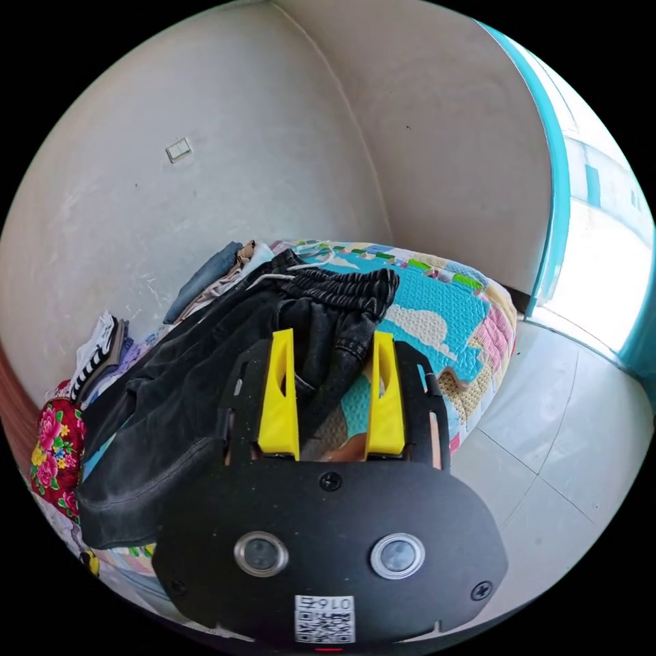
- Less than 50 cm between the lens and pixel <175, 203>? (Y/N)
- N
- Estimate the real-world distance between pixel <477, 231> and pixel <426, 234>.
- 54.5 cm
- what is distance of pixel <390, 237> to the camera
- 201.6 cm
